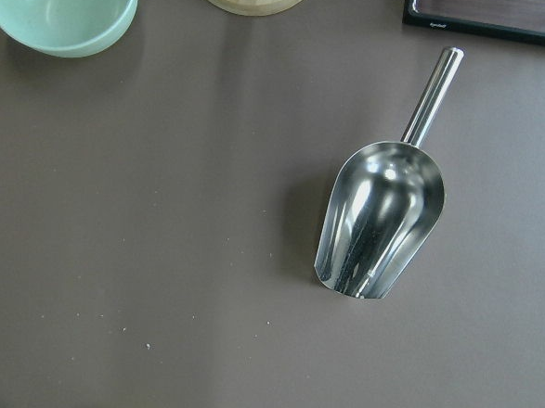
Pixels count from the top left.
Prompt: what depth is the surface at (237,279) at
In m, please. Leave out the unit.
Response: 0.405

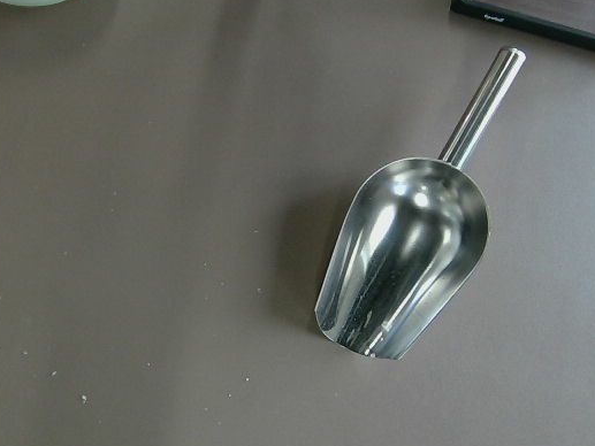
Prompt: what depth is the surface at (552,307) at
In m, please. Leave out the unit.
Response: 0.415

